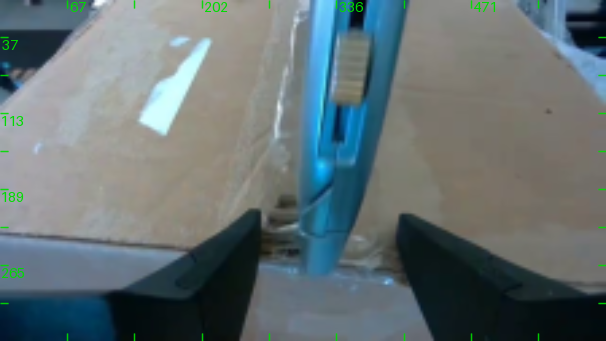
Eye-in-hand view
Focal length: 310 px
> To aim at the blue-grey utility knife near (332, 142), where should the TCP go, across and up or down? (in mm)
Left 4 mm, up 37 mm
